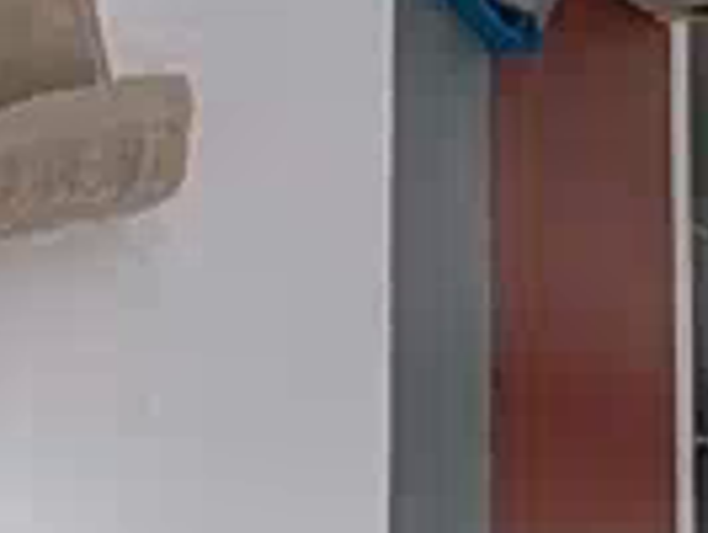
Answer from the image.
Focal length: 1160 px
Can you tell me which is farther away, the point at (465, 18) or the point at (103, 87)? Answer in a sentence.
Answer: Between the point at (465, 18) and the point at (103, 87), the one lying at greater depth is the point at (465, 18).
Less than 1.5 m from the camera: is that where the point at (439, 333) is? True or false?
Answer: false
Which is closer to where the photo was taken from, the point at (306, 125) or the point at (444, 274)? Answer in a sentence.
Answer: In the comparison between the point at (306, 125) and the point at (444, 274), the closer to the camera is the point at (306, 125).
Please tell me whether the point at (231, 290) or the point at (561, 450) is farther from the camera. Answer in a sentence.
Answer: Between the point at (561, 450) and the point at (231, 290), the one that lies farther from the camera is the point at (561, 450).
Judging from the image, how far is the point at (444, 274) from the point at (465, 18)? Answer in a sentence.
Answer: Measured in 3D, the distance from the point at (444, 274) to the point at (465, 18) is 0.49 m.
